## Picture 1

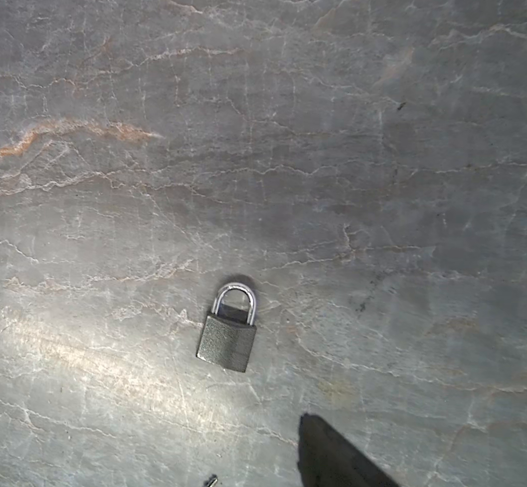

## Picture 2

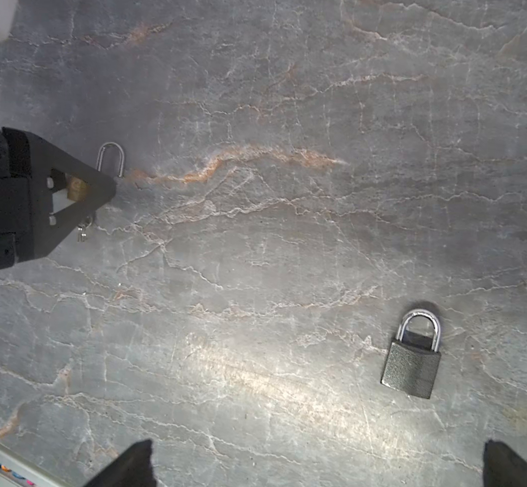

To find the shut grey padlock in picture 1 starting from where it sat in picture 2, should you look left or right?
left
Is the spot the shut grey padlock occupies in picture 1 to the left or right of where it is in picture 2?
left
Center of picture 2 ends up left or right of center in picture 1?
left
